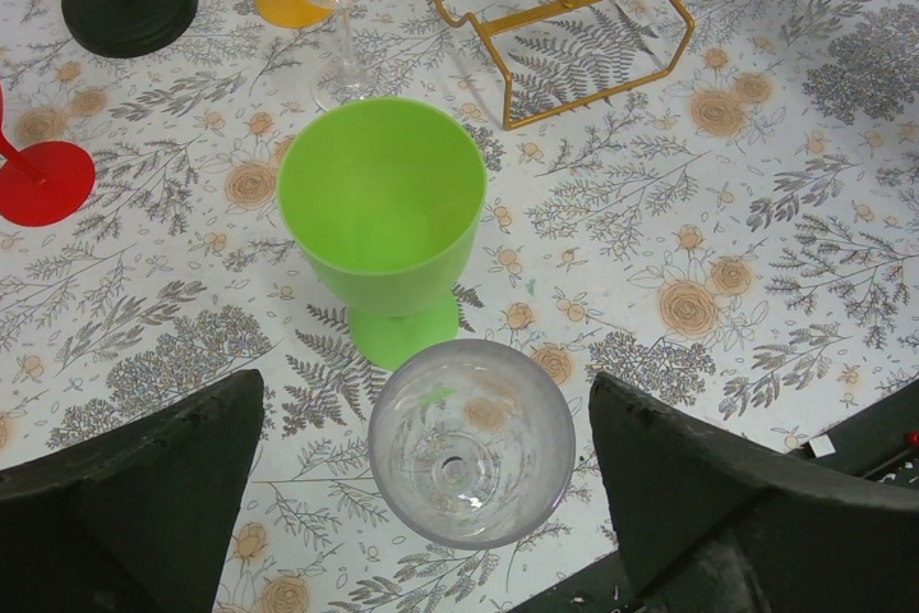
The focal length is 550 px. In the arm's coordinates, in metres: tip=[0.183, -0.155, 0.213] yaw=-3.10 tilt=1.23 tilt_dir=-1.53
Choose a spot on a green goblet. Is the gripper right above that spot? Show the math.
Green goblet: at (384, 175)
Going straight down, the gripper lands at: (422, 381)
Gap right in the image ≈ -0.021 m
Gap up in the image ≈ 0.122 m
Image right, in the arm's axes = (cos(yaw), sin(yaw)) = (cos(-3.10), sin(-3.10)) = (-0.999, -0.042)
Image up, in the arm's axes = (-sin(yaw), cos(yaw)) = (0.042, -0.999)
Move = gap right * image right + gap up * image up = -0.021 * (-0.999, -0.042) + 0.122 * (0.042, -0.999) = (0.026, -0.121) m
Target = tip + move = (0.183, -0.155) + (0.026, -0.121) = (0.209, -0.276) m
Distance to move = sqrt(0.026^2 + (-0.121)^2) = 0.124 m
Lined up (within 0.02 m)? 0.124 >= 0.02, so no
